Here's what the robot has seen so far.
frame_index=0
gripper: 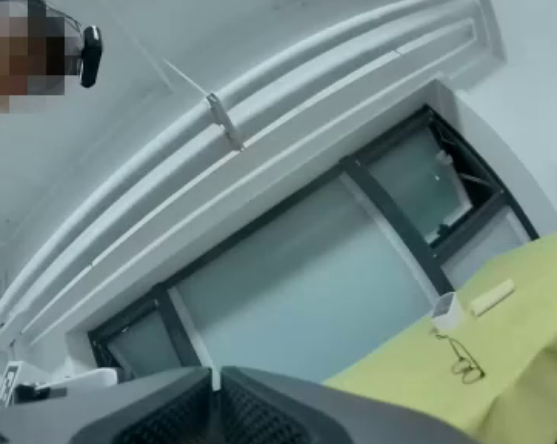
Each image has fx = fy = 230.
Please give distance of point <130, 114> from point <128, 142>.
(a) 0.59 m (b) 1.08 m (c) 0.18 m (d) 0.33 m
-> (d) 0.33 m
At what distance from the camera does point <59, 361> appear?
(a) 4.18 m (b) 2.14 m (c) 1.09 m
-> (c) 1.09 m
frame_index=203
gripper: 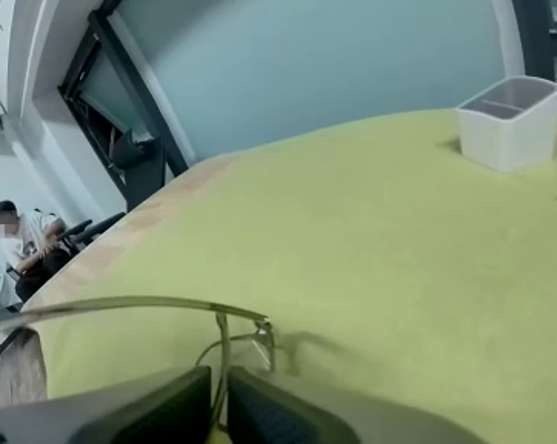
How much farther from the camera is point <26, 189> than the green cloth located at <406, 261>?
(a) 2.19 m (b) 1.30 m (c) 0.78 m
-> (b) 1.30 m
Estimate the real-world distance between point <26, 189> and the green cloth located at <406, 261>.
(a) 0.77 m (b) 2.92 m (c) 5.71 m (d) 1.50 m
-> (b) 2.92 m
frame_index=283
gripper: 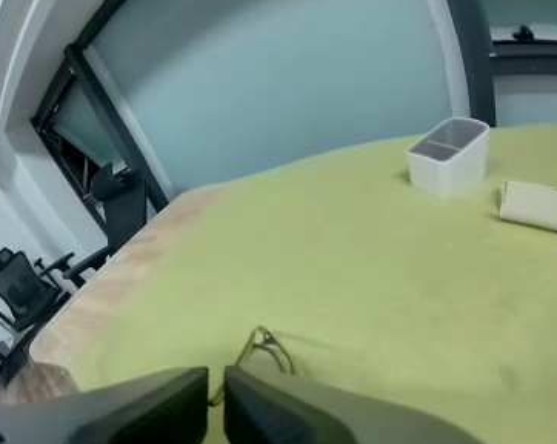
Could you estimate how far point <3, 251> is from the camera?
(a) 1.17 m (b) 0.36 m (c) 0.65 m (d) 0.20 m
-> (a) 1.17 m
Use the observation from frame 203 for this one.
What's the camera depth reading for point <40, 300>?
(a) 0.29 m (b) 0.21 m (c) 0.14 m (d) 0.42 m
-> (a) 0.29 m
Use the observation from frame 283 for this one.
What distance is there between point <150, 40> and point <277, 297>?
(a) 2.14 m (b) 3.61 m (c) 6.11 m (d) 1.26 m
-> (d) 1.26 m
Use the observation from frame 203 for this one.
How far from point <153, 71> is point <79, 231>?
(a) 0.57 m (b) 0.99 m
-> (b) 0.99 m
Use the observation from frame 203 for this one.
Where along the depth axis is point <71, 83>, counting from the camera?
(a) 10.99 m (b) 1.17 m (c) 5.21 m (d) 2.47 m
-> (b) 1.17 m
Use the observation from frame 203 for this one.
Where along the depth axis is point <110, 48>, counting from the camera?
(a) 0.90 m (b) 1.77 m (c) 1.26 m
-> (a) 0.90 m
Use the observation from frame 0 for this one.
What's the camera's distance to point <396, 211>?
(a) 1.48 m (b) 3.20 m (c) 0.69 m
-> (a) 1.48 m
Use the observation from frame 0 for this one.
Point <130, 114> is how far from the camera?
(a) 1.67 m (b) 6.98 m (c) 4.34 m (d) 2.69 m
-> (a) 1.67 m
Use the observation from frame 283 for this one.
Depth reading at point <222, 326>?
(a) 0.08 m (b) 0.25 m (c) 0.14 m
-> (b) 0.25 m
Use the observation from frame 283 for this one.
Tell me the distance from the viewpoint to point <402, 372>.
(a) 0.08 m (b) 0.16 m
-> (b) 0.16 m
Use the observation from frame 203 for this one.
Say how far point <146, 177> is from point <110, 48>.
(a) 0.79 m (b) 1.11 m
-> (a) 0.79 m
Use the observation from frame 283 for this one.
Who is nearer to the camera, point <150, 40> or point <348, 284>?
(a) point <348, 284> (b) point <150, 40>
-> (a) point <348, 284>
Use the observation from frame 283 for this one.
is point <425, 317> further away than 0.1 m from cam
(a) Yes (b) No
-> (a) Yes
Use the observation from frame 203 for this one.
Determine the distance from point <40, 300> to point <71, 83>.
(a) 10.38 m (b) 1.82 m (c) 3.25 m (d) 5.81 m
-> (b) 1.82 m
